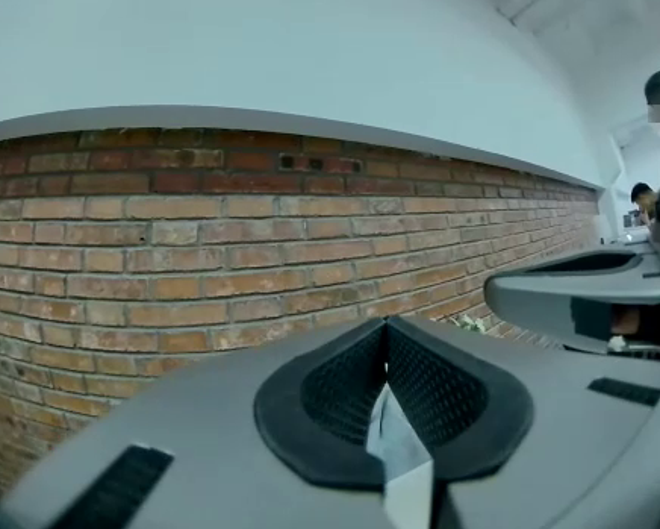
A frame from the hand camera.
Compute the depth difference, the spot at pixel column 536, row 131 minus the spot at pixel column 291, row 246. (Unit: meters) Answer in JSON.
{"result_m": 0.156}
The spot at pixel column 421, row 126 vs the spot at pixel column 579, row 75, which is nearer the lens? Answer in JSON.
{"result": "spot at pixel column 421, row 126"}
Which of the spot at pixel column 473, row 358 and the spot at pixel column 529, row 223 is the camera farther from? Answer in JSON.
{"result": "spot at pixel column 529, row 223"}
